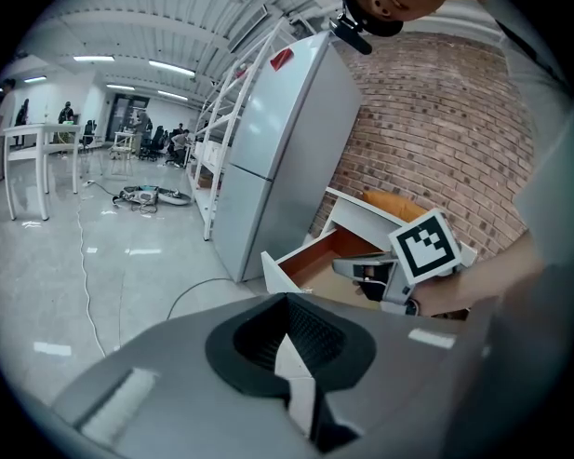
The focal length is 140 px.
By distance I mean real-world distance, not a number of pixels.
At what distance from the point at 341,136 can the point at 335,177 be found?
0.973ft

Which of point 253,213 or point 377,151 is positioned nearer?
point 253,213

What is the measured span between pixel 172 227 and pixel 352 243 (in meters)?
1.403

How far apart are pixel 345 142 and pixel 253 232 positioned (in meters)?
0.847

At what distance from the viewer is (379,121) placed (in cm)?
71.7

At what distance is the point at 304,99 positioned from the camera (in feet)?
1.582

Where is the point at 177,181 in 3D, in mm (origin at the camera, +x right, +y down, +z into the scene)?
(-2129, -933, 2243)

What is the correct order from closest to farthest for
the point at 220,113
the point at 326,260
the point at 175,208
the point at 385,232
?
the point at 385,232, the point at 326,260, the point at 175,208, the point at 220,113

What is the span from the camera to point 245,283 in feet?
2.890

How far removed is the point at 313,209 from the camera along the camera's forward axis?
977 mm

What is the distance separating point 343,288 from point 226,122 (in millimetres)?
1334

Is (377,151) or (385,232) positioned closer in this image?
(385,232)

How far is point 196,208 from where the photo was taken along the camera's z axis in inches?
61.48

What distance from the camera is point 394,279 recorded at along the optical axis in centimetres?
13.4

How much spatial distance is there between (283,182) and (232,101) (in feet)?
5.505

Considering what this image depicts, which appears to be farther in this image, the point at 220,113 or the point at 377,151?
the point at 220,113

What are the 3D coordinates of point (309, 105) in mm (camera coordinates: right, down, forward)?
(101, -567, 514)

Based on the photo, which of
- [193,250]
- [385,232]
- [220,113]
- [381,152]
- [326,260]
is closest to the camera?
[385,232]

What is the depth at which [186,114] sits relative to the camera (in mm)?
3477

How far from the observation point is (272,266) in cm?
29.4

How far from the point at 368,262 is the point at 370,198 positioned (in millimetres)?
620

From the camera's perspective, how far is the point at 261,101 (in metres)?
0.606

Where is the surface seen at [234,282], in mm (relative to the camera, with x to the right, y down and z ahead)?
(-339, 346, 856)
